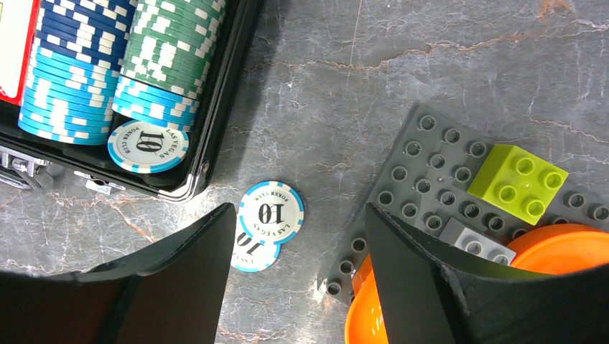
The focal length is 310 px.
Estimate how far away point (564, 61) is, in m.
0.175
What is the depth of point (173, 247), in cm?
8.9
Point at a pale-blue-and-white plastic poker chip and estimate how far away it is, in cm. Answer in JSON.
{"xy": [271, 207], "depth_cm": 19.1}
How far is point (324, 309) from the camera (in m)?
0.205
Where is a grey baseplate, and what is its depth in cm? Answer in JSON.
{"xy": [438, 153], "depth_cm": 17.4}
